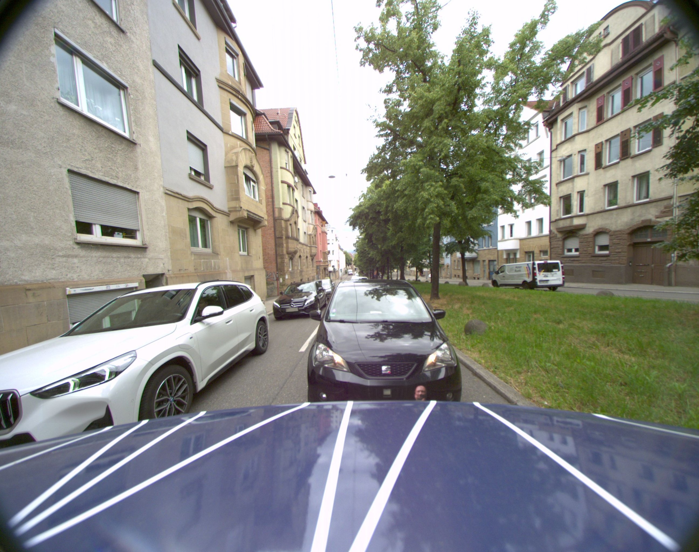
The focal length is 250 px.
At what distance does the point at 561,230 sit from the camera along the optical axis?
21.3 meters

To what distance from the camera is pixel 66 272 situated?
18.5 ft

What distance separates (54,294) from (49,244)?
109cm

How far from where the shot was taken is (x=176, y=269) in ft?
29.9

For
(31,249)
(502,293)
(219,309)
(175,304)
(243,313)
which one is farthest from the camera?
(502,293)

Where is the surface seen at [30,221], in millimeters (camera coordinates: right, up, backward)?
(-6574, 1162, -5037)

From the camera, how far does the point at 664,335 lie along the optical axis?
14.0 ft

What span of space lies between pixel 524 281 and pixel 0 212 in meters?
21.4

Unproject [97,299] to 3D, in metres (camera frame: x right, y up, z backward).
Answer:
(-6.47, -0.52, -6.28)

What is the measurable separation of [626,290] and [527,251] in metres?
12.4

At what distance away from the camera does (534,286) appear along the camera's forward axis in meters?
15.2

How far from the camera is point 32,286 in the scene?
5.05 metres

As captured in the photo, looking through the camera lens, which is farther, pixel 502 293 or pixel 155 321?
pixel 502 293

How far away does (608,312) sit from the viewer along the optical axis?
6322 mm

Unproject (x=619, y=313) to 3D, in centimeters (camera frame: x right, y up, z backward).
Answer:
(674, -87, -617)

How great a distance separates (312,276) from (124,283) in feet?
94.6

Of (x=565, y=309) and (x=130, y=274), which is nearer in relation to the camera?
(x=130, y=274)

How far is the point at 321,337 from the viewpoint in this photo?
9.72ft

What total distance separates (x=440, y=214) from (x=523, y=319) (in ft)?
12.9

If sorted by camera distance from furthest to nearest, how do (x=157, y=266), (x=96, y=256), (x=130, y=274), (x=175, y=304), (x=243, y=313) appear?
(x=157, y=266)
(x=130, y=274)
(x=96, y=256)
(x=243, y=313)
(x=175, y=304)

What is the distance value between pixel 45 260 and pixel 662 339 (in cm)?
1194

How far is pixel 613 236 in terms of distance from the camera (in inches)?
687

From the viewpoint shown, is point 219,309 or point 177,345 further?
point 219,309
